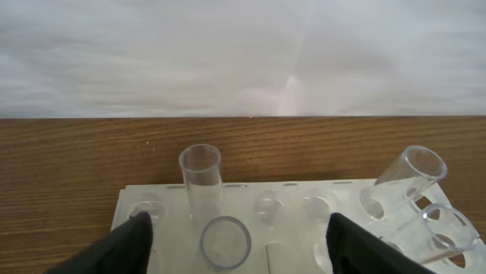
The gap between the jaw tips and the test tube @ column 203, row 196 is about 4 centimeters.
